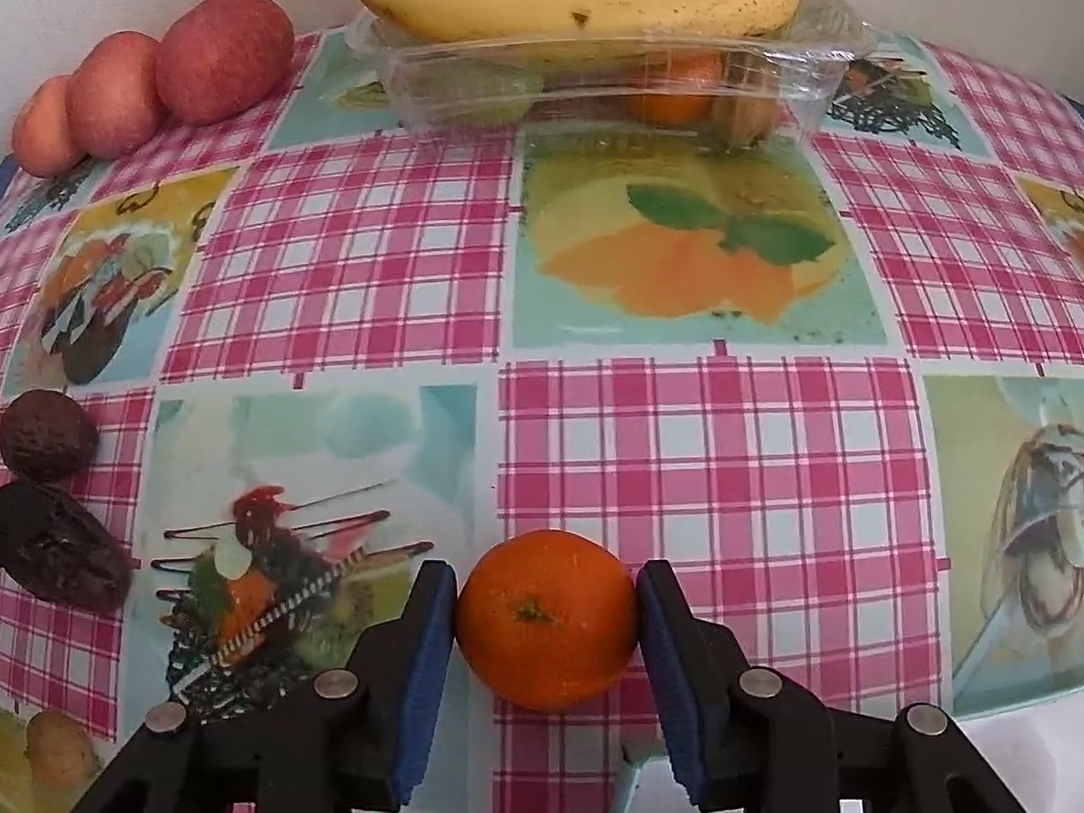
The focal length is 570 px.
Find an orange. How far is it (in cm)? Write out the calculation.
Position in the image: (544, 615)
Edges: (468, 580), (629, 660)
Span in the image = sqrt((629 - 468)^2 + (660 - 580)^2) = 180 px
True span: about 3.7 cm
Distance from the camera = focal length * true span / span in the image = 570 * 3.7 / 180 = 11.7 cm
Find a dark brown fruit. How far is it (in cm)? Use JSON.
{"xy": [47, 434], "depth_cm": 14.2}
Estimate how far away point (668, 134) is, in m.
0.20
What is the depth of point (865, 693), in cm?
12.1
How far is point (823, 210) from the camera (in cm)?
17.7
